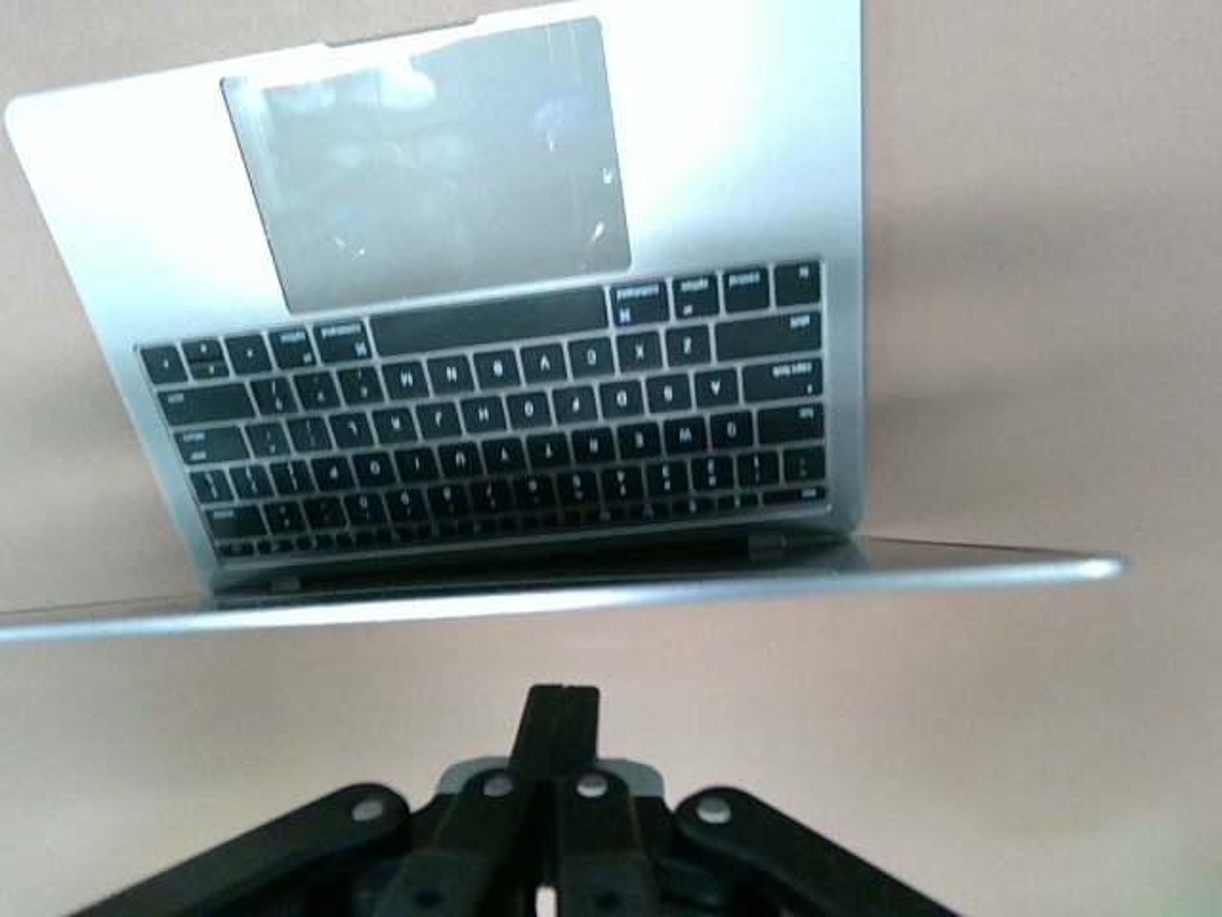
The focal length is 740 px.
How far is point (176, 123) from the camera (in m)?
0.26
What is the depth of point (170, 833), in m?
0.42
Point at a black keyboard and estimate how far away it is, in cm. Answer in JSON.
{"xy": [659, 402], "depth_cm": 29.6}
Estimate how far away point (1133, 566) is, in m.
0.32
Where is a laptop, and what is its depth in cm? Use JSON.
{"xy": [489, 295], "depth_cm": 28.2}
